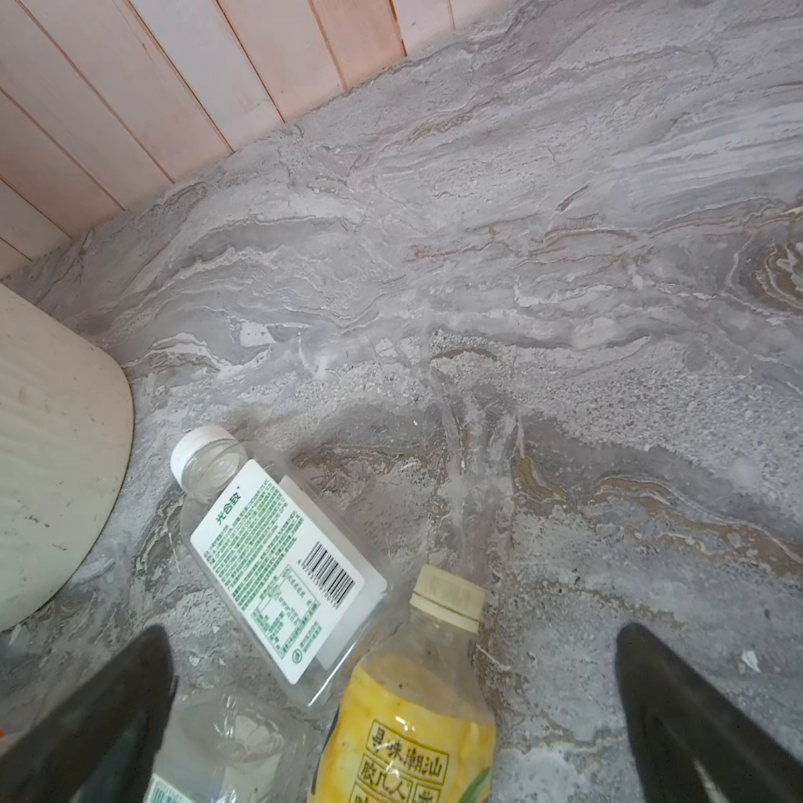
**Question:** Were the photo printed and hung upside down on a wall, which of the white-capped bottle located at (304, 583) or the yellow tea bottle located at (411, 743) would be seen nearer the ceiling?
**Answer:** the yellow tea bottle

**Question:** In image coordinates where y increases downward, which object has the bigger y value: the white-capped bottle located at (304, 583) or the yellow tea bottle located at (411, 743)?
**Answer:** the yellow tea bottle

